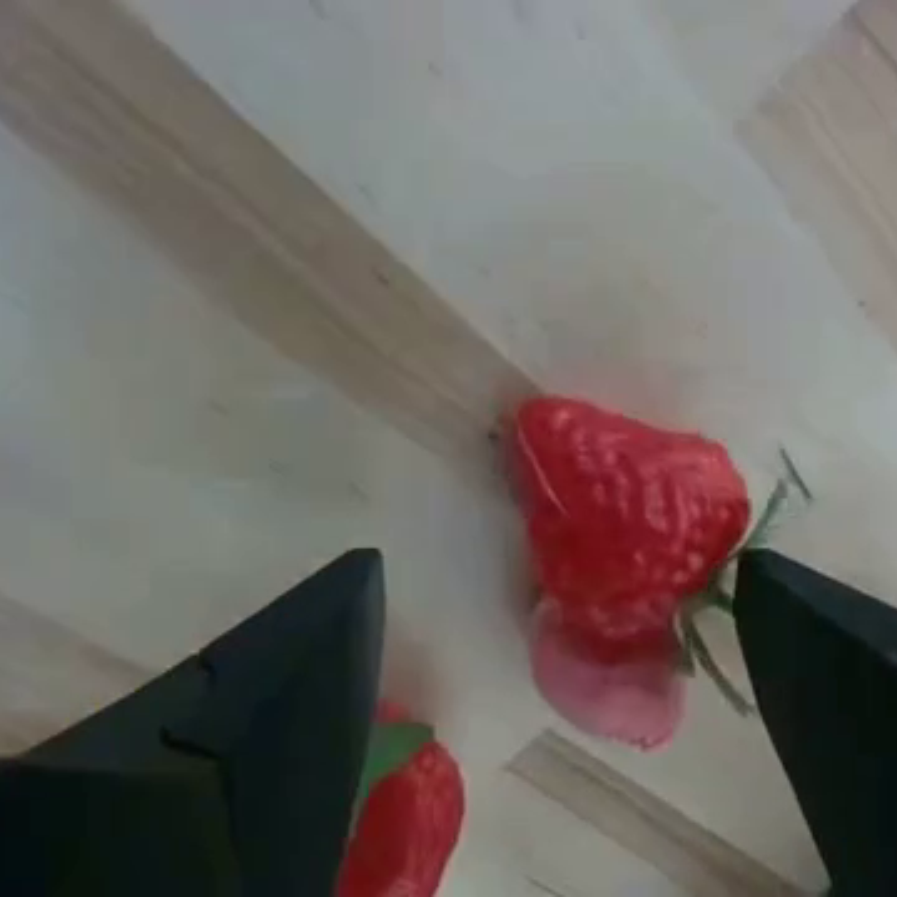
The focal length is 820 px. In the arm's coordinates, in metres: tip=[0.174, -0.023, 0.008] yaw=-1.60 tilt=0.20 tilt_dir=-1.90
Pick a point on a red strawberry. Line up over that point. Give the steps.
Red strawberry: pixel (629, 512)
Spot straight below the gripper: (584, 585)
Offset right in the image ≈ 0.006 m
Offset up in the image ≈ 0.010 m
Image right, in the arm's axes = (cos(yaw), sin(yaw)) = (cos(-1.60), sin(-1.60)) = (-0.029, -1.000)
Image up, in the arm's axes = (-sin(yaw), cos(yaw)) = (1.000, -0.029)
Move = offset right × image right + offset up × image up = 0.006 × (-0.029, -1.000) + 0.010 × (1.000, -0.029) = (0.010, -0.006) m
Target = tip + move = (0.174, -0.023) + (0.010, -0.006) = (0.184, -0.029) m
Distance to move = √(0.010² + (-0.006)²) = 0.012 m
Lined up before moving (within 0.02 m)? 0.012 < 0.02, so yes
